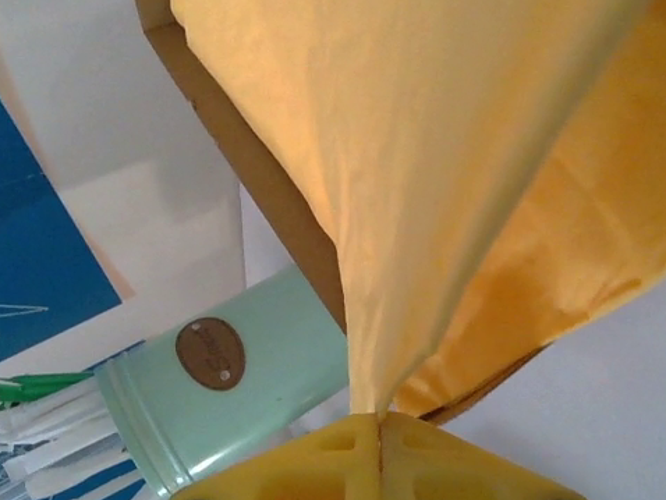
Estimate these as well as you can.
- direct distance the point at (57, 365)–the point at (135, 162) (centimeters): 33.5
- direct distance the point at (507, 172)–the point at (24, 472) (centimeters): 37.3
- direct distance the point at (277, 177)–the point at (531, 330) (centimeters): 11.6
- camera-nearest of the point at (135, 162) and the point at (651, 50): point at (651, 50)
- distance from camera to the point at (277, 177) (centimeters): 21.0
